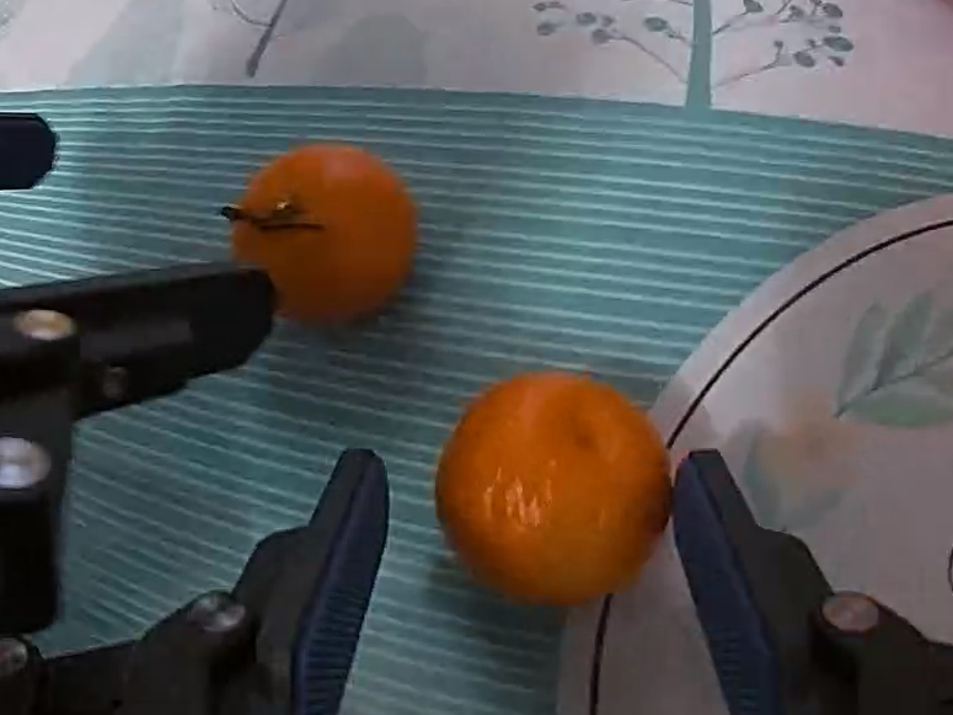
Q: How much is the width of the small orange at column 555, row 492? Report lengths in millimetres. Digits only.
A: 38
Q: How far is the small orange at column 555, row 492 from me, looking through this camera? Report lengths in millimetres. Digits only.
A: 111
